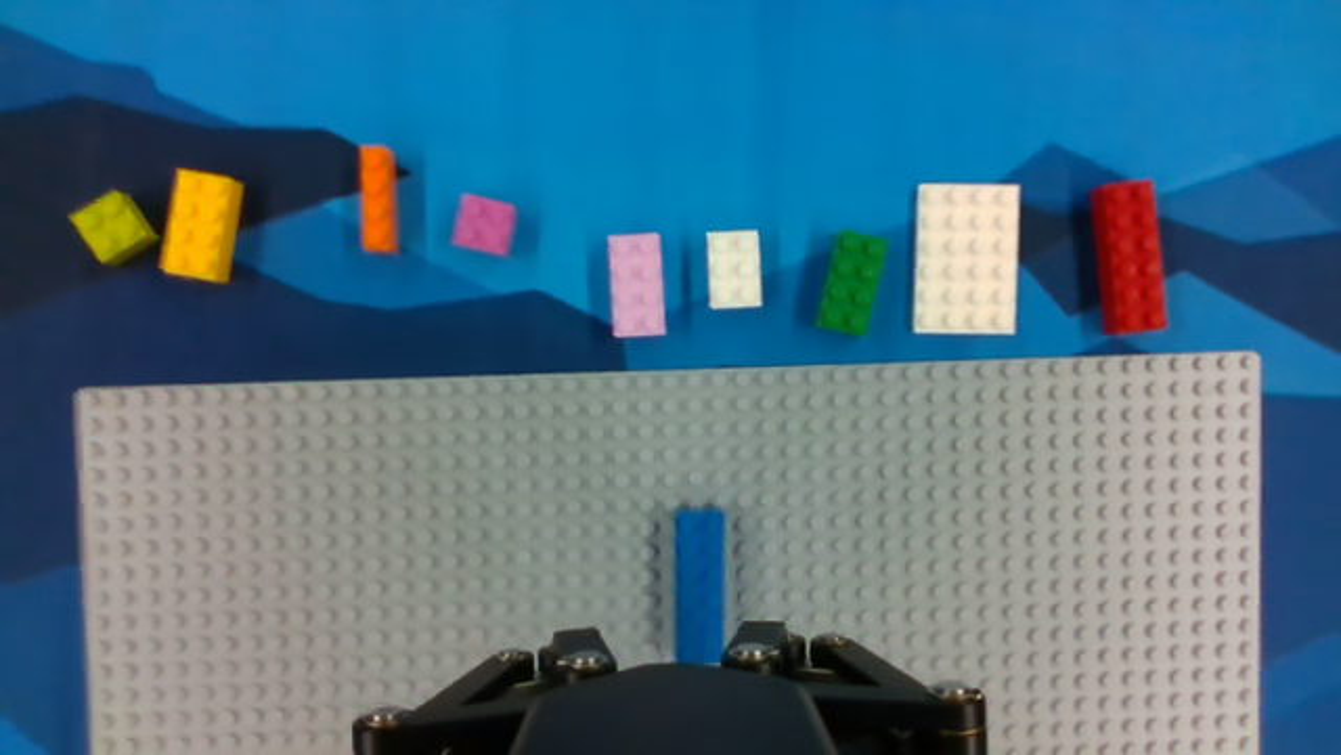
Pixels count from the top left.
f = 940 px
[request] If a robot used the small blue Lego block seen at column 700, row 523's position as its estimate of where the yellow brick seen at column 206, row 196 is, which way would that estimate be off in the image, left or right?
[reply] right
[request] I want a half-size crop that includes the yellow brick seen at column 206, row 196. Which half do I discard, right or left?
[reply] right
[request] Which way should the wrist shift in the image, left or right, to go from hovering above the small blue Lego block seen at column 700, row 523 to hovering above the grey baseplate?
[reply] left
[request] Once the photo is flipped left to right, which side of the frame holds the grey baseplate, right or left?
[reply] right
